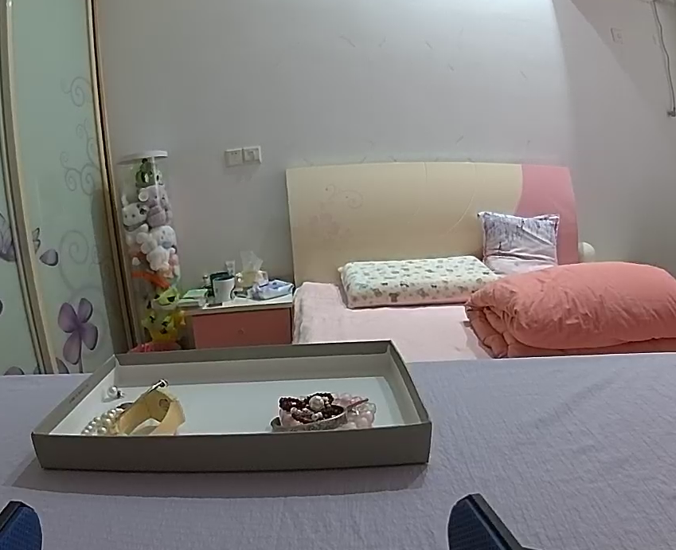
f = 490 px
**Question:** Depth estimate for the spot at [72, 483], please. Measure in meters. Digits only.
**Answer:** 0.32

**Question:** Give the depth of the spot at [615, 280] relative to the camera. Measure in meters. Digits only.
**Answer:** 1.29

**Question:** how much behind the spot at [456, 495] is the spot at [473, 8]
Measure in meters. Digits only.
**Answer:** 1.97

**Question:** the depth at the spot at [316, 528] in meters? Digits only.
**Answer:** 0.28

**Question:** How far is the spot at [177, 208] from the spot at [456, 495] in meters? Digits only.
**Answer:** 2.27

